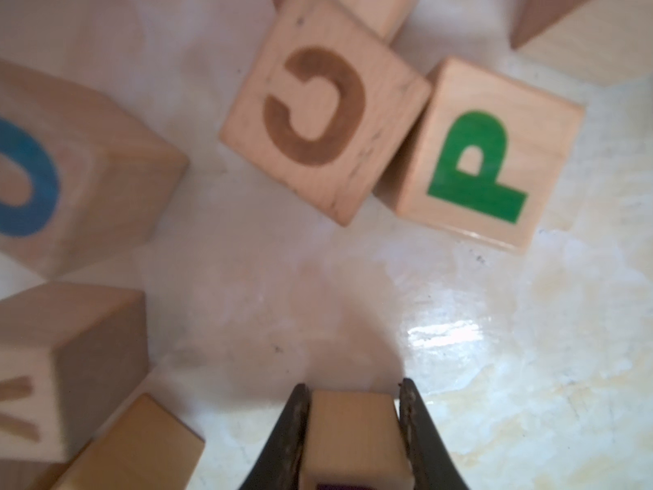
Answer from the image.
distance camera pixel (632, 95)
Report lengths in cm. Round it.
Pixel (632, 95) sits about 7 cm away.
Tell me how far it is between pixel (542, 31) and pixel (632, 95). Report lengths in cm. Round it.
Straight line: 4 cm.
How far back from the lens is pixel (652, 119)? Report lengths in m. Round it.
Estimated at 0.07 m.
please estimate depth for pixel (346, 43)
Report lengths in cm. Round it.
That's 5 cm.
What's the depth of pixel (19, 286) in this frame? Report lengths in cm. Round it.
The camera is 9 cm from pixel (19, 286).
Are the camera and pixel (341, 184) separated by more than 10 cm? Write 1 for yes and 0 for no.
0
